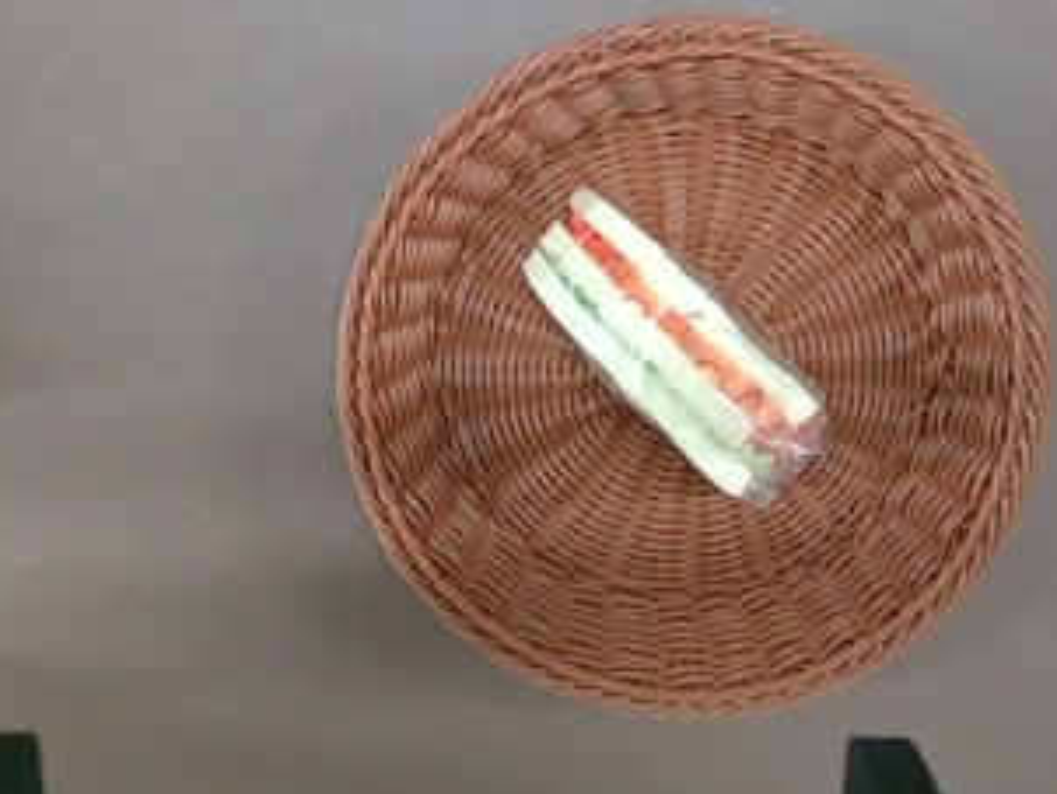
From the wrist camera view, can you tell which is longer in reality, the sandwich @ (670,348) or the basket @ (442,480)? -> The basket.
The location of the basket @ (442,480): how do I move the sandwich @ (670,348) there, using the camera's left/right, up/down and forward/back? -> Left: 0.093 m / down: 0.060 m / forward: 0.082 m.
